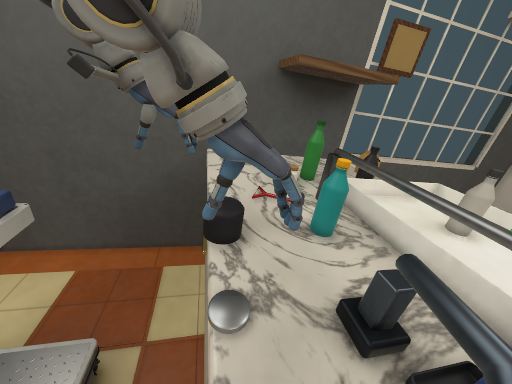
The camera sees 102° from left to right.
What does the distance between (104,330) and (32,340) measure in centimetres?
28.6

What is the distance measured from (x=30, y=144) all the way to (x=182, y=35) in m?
1.558

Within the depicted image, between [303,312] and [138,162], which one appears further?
[138,162]

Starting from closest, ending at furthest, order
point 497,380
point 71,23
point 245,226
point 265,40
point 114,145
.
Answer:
point 497,380
point 71,23
point 245,226
point 265,40
point 114,145

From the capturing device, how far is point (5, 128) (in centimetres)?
108.1

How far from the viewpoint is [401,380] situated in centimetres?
28.8

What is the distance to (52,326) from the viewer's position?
3.344ft

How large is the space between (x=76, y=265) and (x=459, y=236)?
1.982m

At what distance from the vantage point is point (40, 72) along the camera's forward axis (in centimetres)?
101.1

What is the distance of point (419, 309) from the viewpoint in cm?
40.0

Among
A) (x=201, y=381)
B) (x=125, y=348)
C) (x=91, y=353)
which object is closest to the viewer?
(x=91, y=353)

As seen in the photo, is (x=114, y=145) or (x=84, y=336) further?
(x=114, y=145)

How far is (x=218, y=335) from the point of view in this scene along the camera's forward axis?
12.05 inches

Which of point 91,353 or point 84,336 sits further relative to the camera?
point 84,336

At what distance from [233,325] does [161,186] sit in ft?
4.143

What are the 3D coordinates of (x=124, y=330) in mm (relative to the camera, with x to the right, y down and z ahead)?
(-664, 700, 1049)

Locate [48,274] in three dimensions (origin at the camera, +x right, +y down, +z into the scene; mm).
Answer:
(-1261, 501, 1262)

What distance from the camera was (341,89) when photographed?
53.22 inches

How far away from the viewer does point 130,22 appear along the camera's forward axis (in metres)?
0.125

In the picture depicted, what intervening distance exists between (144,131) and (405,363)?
1.893 feet

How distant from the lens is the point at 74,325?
3.402ft

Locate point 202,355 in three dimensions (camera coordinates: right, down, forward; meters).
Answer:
(-0.258, 0.788, 1.002)

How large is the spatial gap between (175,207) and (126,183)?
0.340 metres
